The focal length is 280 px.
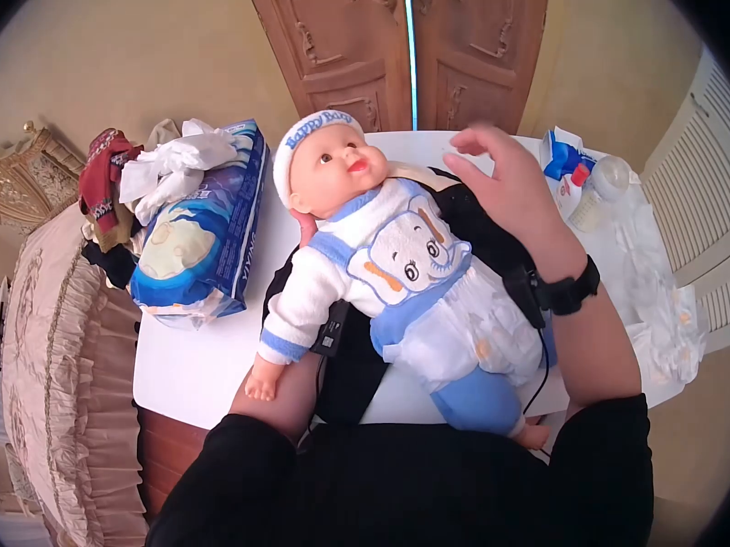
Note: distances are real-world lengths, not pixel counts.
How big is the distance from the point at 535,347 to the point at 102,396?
1674mm

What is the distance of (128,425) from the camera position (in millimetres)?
930

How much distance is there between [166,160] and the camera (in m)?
0.322

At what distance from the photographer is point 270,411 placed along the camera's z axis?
280mm

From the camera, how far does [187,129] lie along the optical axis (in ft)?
1.375

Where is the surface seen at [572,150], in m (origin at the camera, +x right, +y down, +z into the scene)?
(0.412, -0.246, 0.402)

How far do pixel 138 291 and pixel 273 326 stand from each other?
0.216 metres

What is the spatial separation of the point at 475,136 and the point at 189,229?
369mm

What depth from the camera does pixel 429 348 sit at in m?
0.296

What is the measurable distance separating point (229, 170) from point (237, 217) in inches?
3.66

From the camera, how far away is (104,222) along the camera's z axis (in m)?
0.580

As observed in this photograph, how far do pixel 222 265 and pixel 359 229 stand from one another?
0.209 meters

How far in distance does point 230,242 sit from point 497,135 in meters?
0.371

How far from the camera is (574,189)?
347mm

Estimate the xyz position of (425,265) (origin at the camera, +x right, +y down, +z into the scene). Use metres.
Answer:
(0.064, -0.009, 0.294)

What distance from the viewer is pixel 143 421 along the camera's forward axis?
101.9 cm

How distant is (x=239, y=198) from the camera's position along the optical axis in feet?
1.338

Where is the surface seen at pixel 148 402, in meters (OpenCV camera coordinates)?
(-0.422, 0.251, 0.383)
